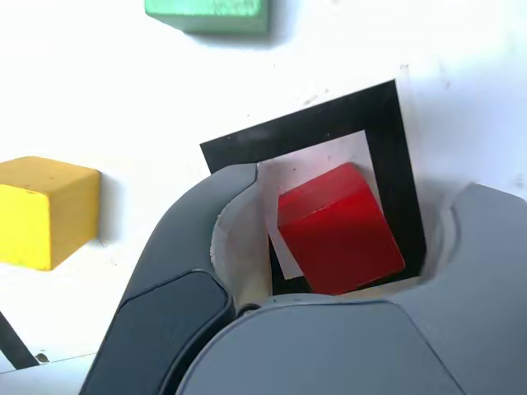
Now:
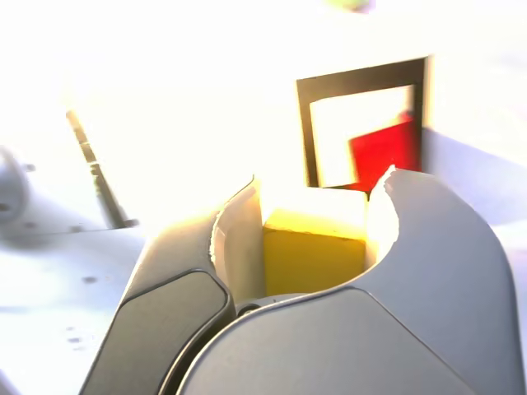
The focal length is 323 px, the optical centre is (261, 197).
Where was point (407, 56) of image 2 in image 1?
[368, 82]
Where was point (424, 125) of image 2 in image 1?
[415, 174]
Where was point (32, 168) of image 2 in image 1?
out of view
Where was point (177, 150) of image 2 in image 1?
[82, 255]
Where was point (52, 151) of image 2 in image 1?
out of view
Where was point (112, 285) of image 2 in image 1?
out of view
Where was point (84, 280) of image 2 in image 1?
out of view
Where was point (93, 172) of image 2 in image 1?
out of view
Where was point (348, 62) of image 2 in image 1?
[286, 105]
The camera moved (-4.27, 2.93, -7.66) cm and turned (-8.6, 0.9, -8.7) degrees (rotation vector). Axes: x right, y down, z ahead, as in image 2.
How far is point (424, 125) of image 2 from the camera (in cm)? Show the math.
Match in image 1: (415, 174)
Lens distortion: small
Corrected for the turn = (415, 174) rotated by (8.6, -0.9, 8.7) degrees = (417, 149)
Shift in y = 149 - 125 = 24 px
Pixels from centre = 149 - 197 = -48 px
Depth = (focal length * move down - pixels from centre * move ahead) / shift = (323 * 2.93 - (-48) * (-7.66)) / 24 = (946.39 - 367.68) / 24 = 578.71 / 24 = 24.1 cm
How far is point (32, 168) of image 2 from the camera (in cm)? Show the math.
Match in image 1: out of view, so can't triangulate
Depth ≈ 29.5 cm
